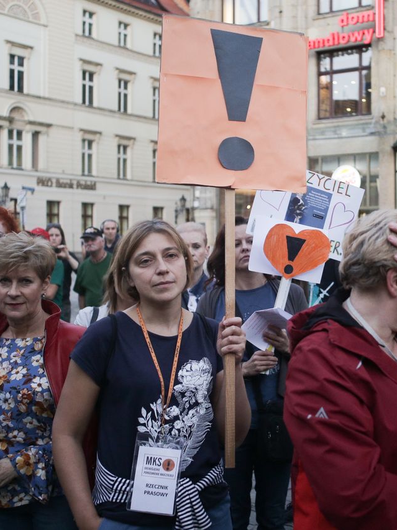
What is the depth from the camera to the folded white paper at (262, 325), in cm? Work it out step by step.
Opposite edges: (281, 308), (249, 342)
Physical size across the line of sight ≈ 24.7 cm
Size in pixels = sqrt((281 - 249)^2 + (342 - 308)^2) = 47 px
Focal length ≈ 690 px
Depth = focal length * physical size / size in pixels = 690 * 24.7 / 47 = 362.6 cm
